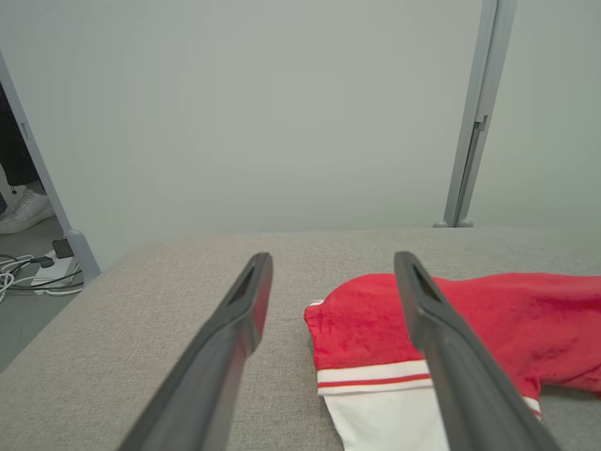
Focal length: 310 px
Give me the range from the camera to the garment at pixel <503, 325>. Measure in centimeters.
Approx. 20.7 centimeters.
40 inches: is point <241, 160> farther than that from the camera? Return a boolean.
False
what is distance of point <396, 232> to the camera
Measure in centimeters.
Approx. 47.6 centimeters.
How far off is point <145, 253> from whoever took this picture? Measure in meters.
Approx. 0.504 meters.
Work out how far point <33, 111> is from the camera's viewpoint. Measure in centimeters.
Approx. 72.7 centimeters.
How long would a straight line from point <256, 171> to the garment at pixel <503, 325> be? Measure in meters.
Approx. 0.642 meters.
